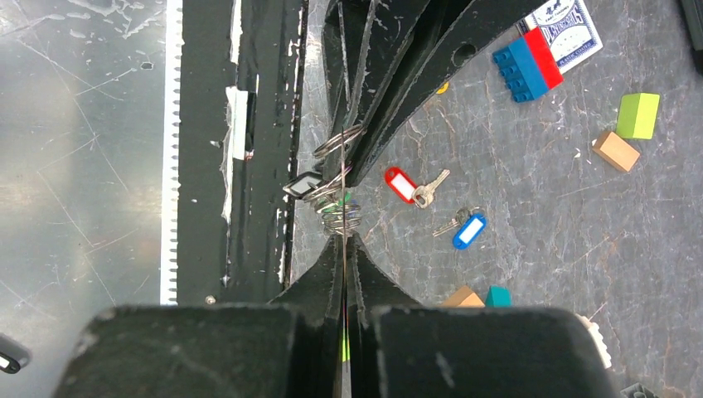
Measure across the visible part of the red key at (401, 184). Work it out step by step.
True size ~ 3.8 cm
Endpoints: (387, 170), (411, 194)
Size in the image = sqrt((411 - 387)**2 + (194 - 170)**2) = 34 px
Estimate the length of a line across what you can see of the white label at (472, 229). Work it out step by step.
True size ~ 3.1 cm
Endpoints: (462, 241), (480, 220)
Size in the image = sqrt((480 - 462)**2 + (241 - 220)**2) = 28 px
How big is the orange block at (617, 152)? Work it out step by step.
True size ~ 5.2 cm
Endpoints: (598, 137), (632, 164)
Size in the image = sqrt((632 - 598)**2 + (164 - 137)**2) = 43 px
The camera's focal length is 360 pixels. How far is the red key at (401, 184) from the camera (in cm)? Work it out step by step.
Distance from the camera = focal length * true size / size in the image = 360 * 3.8 / 34 = 40.2 cm
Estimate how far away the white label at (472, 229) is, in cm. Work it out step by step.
Distance from the camera = focal length * true size / size in the image = 360 * 3.1 / 28 = 39.9 cm
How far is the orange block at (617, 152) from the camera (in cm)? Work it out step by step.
Distance from the camera = focal length * true size / size in the image = 360 * 5.2 / 43 = 43.5 cm
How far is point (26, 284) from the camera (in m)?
0.359
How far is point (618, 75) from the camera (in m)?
0.416
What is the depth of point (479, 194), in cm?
41.5
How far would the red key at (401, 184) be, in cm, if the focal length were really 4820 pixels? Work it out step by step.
Distance from the camera = focal length * true size / size in the image = 4820 * 3.8 / 34 = 538.7 cm
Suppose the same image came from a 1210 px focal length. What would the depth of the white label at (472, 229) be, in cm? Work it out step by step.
Distance from the camera = focal length * true size / size in the image = 1210 * 3.1 / 28 = 134.0 cm
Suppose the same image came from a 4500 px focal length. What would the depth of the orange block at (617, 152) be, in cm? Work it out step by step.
Distance from the camera = focal length * true size / size in the image = 4500 * 5.2 / 43 = 544.2 cm
